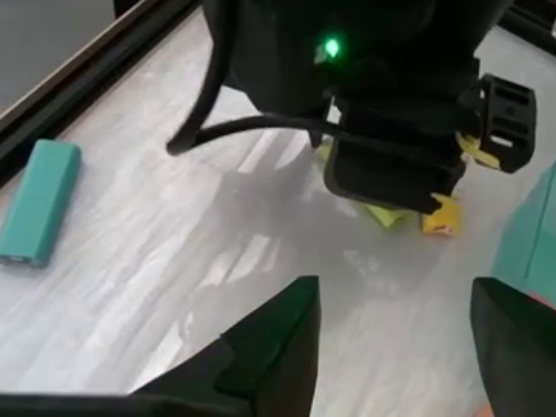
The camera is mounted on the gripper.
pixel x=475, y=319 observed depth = 9.5 centimetres
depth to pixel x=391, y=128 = 21.8 centimetres
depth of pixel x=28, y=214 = 28.5 centimetres
